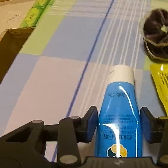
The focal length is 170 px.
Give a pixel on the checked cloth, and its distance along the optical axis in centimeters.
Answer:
[78,33], 25.8 centimeters

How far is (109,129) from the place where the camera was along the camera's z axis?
0.133 m

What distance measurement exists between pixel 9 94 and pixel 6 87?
0.015 m

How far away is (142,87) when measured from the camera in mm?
188

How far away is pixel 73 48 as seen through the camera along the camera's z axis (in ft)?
0.795

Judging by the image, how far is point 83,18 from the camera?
276 mm

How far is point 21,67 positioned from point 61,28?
0.093 meters

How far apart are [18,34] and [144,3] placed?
47.2 centimetres

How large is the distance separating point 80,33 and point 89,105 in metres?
0.121

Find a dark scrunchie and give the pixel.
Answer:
[162,35]

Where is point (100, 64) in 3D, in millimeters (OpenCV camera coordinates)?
(21, -25, 217)

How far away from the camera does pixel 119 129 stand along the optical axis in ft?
0.430

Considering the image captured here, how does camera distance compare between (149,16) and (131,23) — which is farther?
(131,23)

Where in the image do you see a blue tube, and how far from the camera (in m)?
(119,106), 0.143 m

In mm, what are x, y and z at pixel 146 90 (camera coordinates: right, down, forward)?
(70, 8, 185)

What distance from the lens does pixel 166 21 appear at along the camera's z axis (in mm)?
181

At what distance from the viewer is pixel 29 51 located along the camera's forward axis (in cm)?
26.0

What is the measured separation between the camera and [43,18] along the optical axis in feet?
0.984

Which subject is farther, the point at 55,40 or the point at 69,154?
the point at 55,40

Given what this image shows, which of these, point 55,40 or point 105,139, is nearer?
point 105,139
